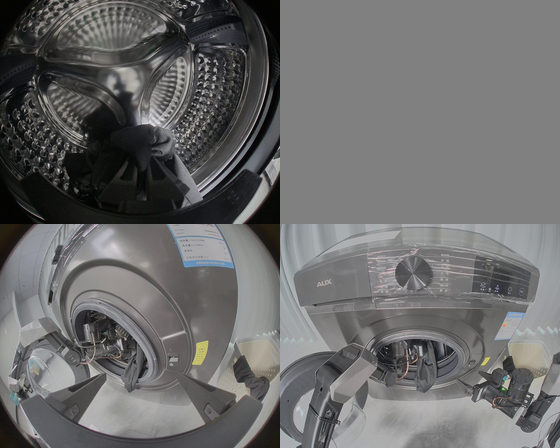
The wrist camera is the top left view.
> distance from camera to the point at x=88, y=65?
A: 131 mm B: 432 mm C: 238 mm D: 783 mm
A: 131 mm
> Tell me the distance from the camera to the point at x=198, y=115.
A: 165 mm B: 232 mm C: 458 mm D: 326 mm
B: 232 mm
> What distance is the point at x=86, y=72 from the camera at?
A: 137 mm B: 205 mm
A: 137 mm
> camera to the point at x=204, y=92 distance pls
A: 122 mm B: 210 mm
B: 210 mm
